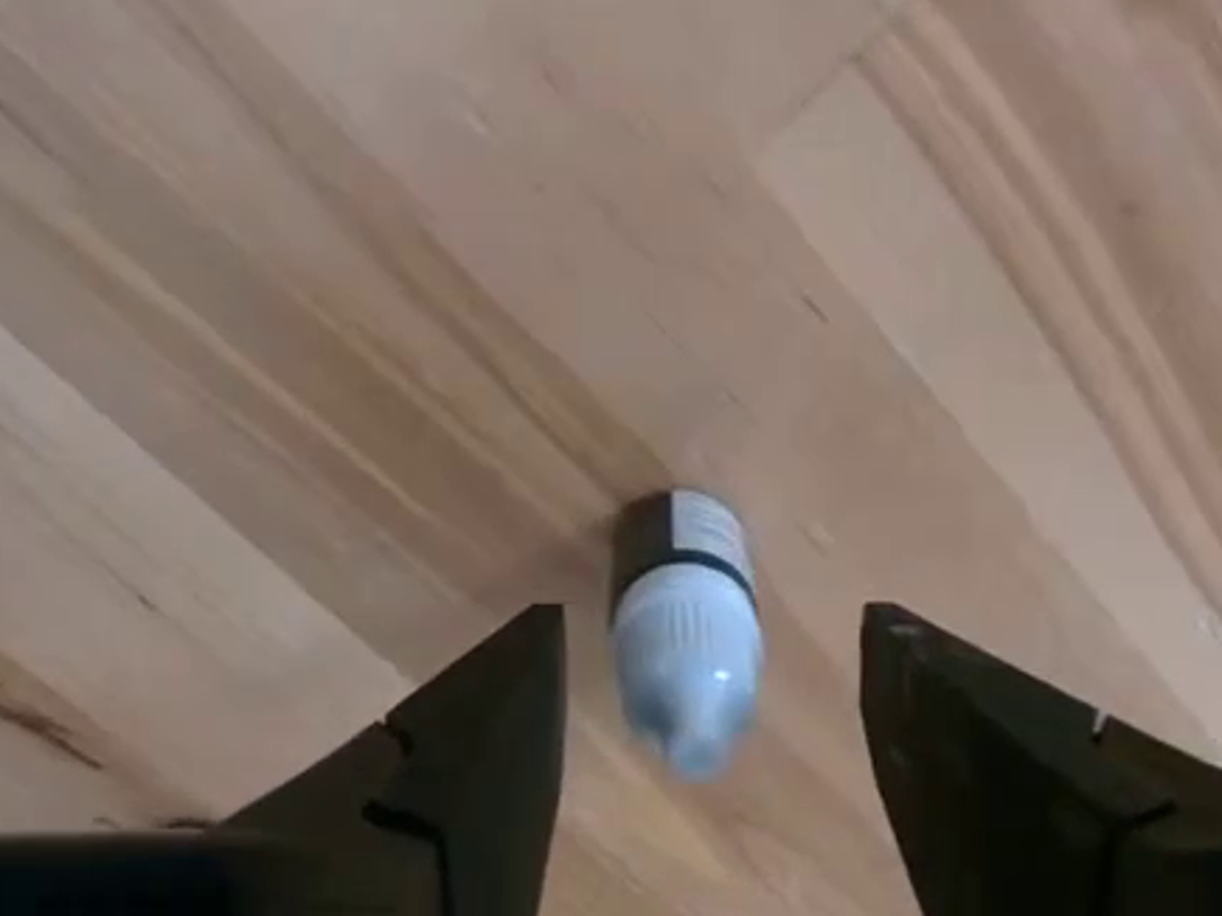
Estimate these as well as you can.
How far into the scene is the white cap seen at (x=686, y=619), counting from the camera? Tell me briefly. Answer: From the lens, the white cap seen at (x=686, y=619) is about 0.102 m away.
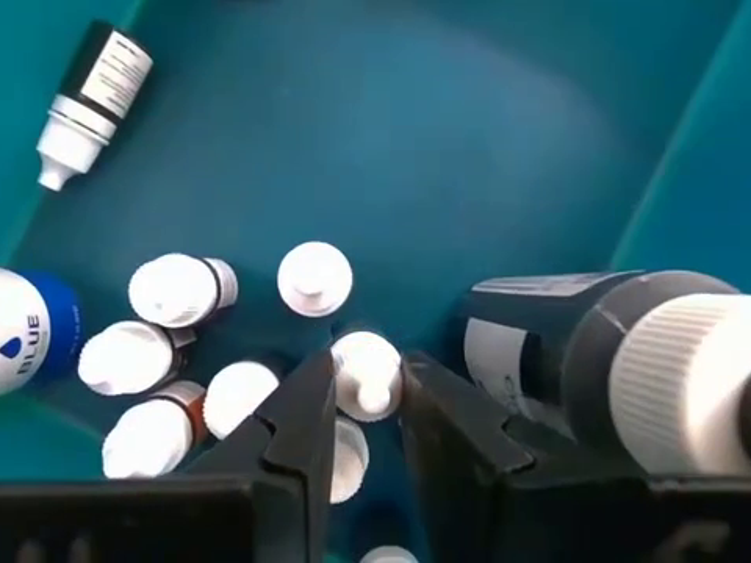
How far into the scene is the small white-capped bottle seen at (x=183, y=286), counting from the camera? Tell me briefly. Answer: From the lens, the small white-capped bottle seen at (x=183, y=286) is about 0.114 m away.
